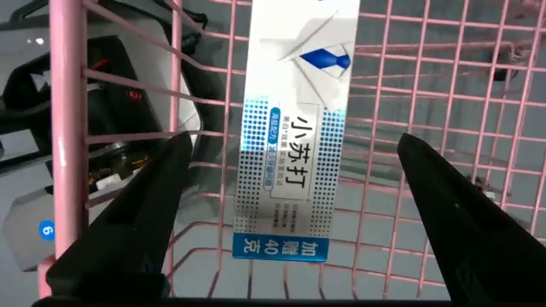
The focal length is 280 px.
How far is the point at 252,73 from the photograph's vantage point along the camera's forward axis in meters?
0.158

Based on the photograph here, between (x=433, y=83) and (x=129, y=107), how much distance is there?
0.762 metres

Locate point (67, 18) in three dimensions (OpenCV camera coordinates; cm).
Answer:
(-6.5, -4.5, 9.2)

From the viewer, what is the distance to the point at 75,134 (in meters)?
0.098

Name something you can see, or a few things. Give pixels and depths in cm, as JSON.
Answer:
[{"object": "long white-and-blue carton", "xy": [286, 170], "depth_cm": 16.8}]

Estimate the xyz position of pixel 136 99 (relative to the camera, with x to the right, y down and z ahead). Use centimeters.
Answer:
(-28.0, -11.7, 60.4)

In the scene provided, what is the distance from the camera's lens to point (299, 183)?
17.0 centimetres

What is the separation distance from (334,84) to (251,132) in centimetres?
5.8

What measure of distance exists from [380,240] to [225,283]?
1.585 ft

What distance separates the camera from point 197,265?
0.850 m

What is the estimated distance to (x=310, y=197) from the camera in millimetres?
172

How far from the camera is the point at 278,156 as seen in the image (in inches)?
6.54

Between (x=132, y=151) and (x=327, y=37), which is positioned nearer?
(x=327, y=37)

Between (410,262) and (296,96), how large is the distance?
836 millimetres

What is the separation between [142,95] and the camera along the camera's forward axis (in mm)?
605

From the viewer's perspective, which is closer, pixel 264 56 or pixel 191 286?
pixel 264 56

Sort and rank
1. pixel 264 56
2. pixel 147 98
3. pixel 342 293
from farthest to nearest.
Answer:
1. pixel 342 293
2. pixel 147 98
3. pixel 264 56

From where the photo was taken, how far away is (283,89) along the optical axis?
0.532 feet
